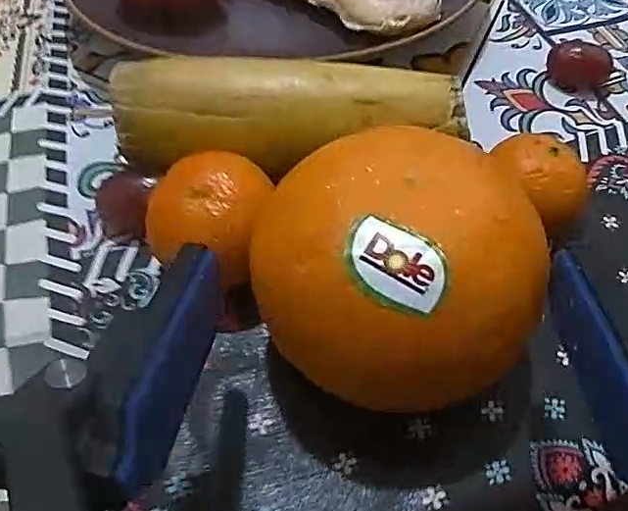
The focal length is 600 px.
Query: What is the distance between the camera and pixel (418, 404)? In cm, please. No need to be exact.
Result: 12 cm
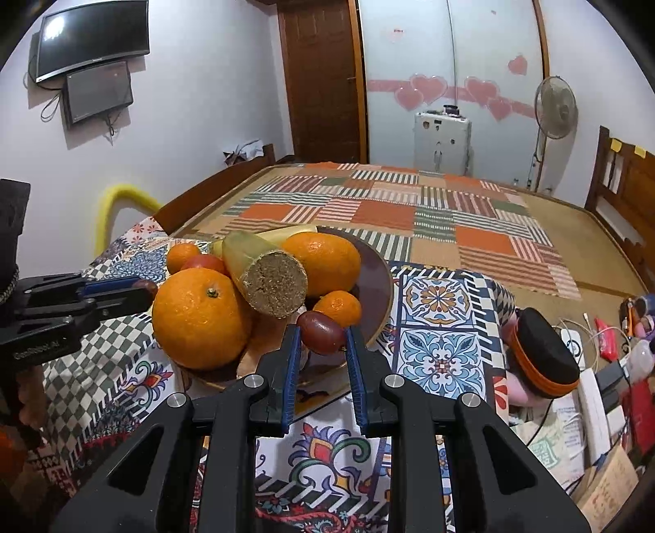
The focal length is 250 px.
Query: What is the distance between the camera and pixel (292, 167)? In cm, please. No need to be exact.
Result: 126 cm
